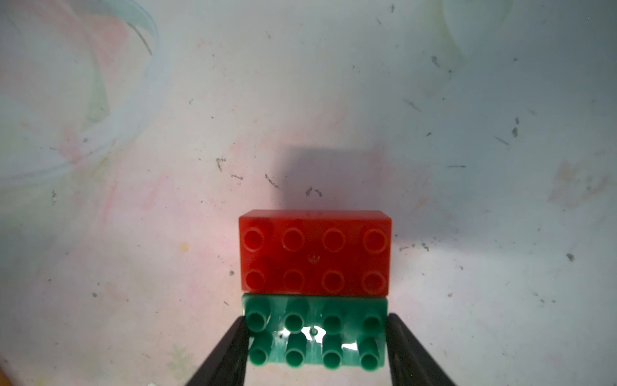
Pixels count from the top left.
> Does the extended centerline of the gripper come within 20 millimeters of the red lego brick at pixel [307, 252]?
no
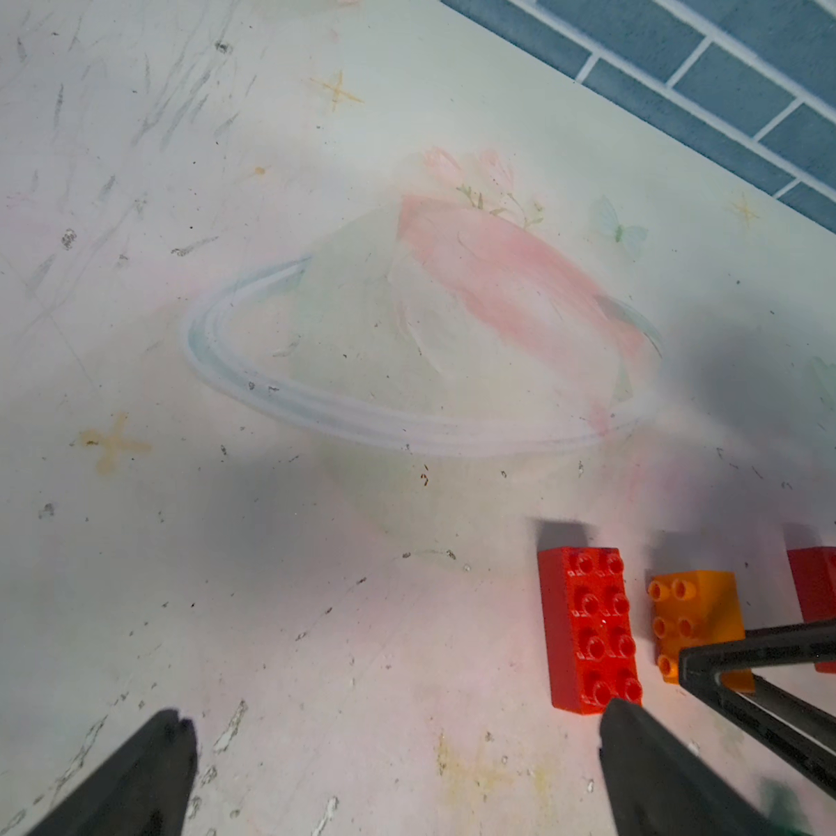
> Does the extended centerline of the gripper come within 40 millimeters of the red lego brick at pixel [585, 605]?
no
